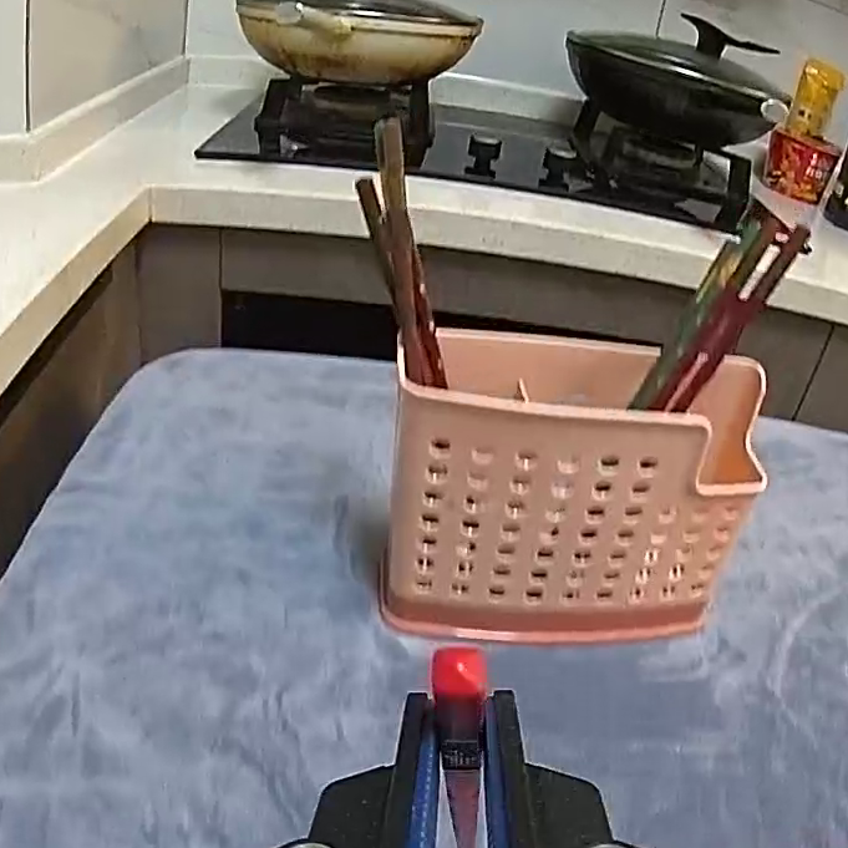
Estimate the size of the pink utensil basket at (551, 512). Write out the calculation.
Actual span: about 15.9 cm
Opposite edges: (567, 642), (587, 341)
Apparent span = sqrt((587 - 567)^2 + (642 - 341)^2) = 302 px
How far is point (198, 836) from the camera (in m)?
0.29
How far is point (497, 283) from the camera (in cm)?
79.2
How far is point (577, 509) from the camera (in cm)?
35.1
